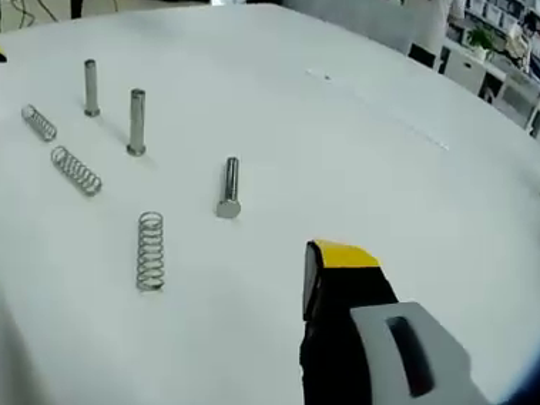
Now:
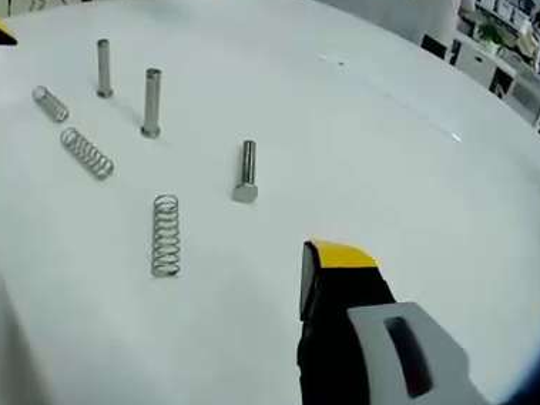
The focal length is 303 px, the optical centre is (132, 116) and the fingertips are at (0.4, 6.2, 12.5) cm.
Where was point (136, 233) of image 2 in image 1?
[121, 249]
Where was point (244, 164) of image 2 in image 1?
[227, 181]
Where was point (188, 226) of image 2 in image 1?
[172, 241]
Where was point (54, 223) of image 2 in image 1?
[45, 238]
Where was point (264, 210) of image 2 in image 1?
[248, 225]
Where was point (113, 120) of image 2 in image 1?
[100, 138]
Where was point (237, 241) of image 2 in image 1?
[221, 256]
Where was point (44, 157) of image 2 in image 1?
[35, 174]
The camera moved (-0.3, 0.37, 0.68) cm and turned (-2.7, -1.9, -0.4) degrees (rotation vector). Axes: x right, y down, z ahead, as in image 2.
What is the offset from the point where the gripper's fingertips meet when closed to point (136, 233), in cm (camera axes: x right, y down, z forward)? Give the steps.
Same point in image 1: (121, 249)
Lens distortion: small
Corrected for the turn = (121, 249) rotated by (2.7, 1.9, 0.4) degrees = (130, 232)
Disparity in x = 130 - 136 = -6 px, too small to triangulate
Depth by eye ~ 17.6 cm
Right of the camera ~ 0.2 cm
Down from the camera ~ 7.2 cm
From the fingertips = (right, down, depth) - fingertips = (0.2, 7.2, 17.6) - (0.4, 6.2, 12.5) = (-0.2, 1.0, 5.1) cm
Would closing now pinch that exact spot? no
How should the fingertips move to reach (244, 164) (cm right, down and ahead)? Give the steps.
Same point in image 1: (227, 181)
Lens distortion: small
Corrected for the turn = (227, 181) rotated by (2.7, 1.9, 0.4) degrees = (237, 168)
Disparity in x = 237 - 244 = -7 px, too small to triangulate
Depth by eye ~ 21.5 cm
Right of the camera ~ 8.5 cm
Down from the camera ~ 3.7 cm
From the fingertips = (right, down, depth) - fingertips = (8.5, 3.7, 21.5) - (0.4, 6.2, 12.5) = (8.1, -2.5, 9.0) cm
Would closing now pinch that exact spot? no
